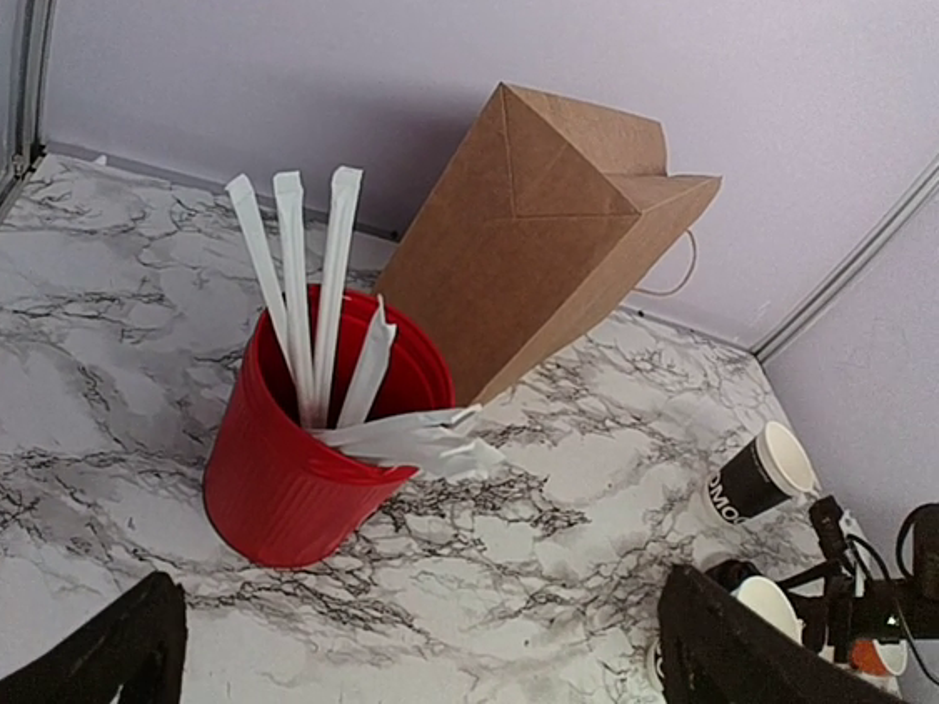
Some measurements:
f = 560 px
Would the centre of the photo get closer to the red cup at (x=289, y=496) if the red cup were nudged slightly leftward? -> no
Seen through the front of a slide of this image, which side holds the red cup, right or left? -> left
